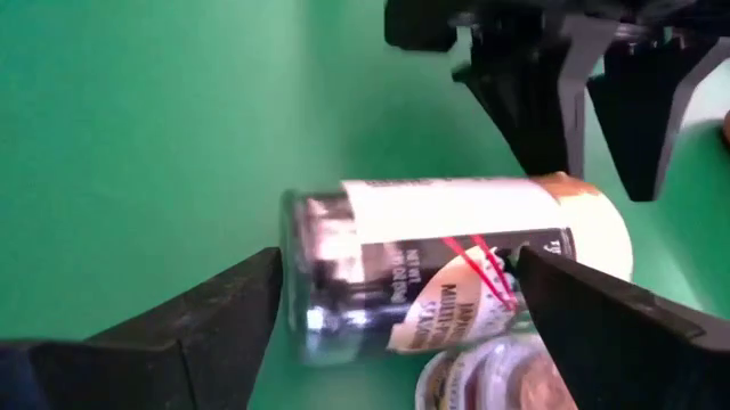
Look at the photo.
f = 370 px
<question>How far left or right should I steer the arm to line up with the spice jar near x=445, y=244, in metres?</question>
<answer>right: 0.012</answer>
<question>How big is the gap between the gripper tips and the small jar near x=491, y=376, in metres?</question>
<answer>0.044</answer>
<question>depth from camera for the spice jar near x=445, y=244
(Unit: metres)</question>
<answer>0.104</answer>
